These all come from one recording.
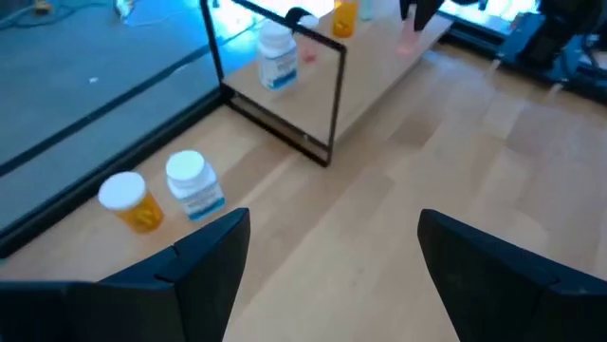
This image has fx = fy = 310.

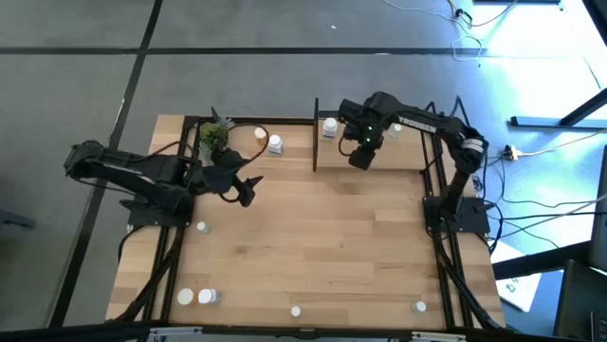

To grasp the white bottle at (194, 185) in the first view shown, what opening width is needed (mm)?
49
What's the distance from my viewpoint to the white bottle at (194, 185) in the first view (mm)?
319
